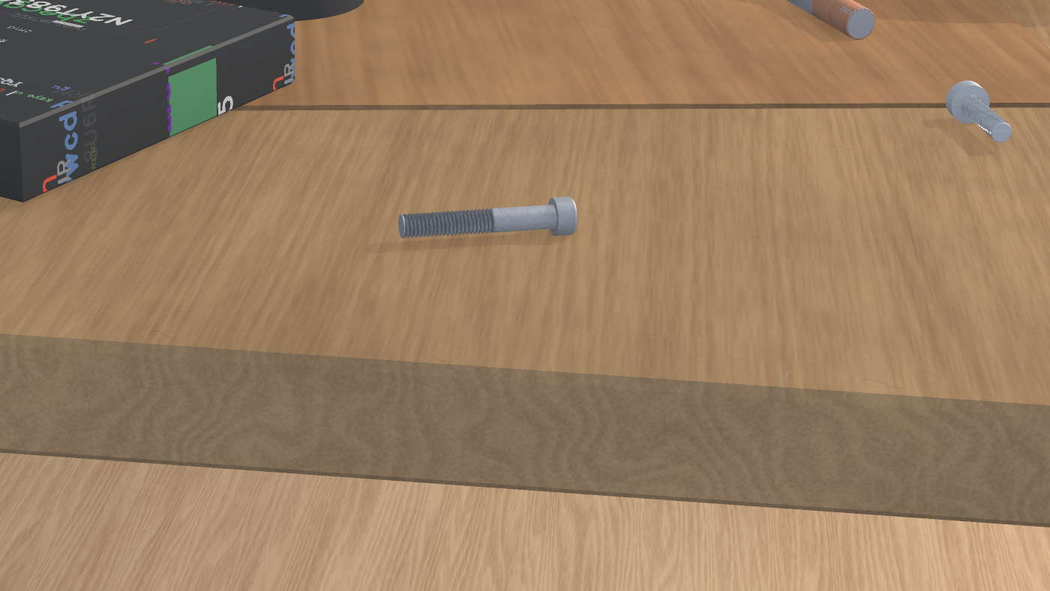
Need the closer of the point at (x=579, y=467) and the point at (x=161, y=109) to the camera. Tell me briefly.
Looks like the point at (x=579, y=467).
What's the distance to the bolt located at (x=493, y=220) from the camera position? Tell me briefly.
Roughly 522 millimetres.
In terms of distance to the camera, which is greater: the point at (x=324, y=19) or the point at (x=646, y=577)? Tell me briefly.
The point at (x=646, y=577) sits farther back.
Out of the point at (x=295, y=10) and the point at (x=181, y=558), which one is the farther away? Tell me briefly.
Farther: the point at (x=181, y=558)
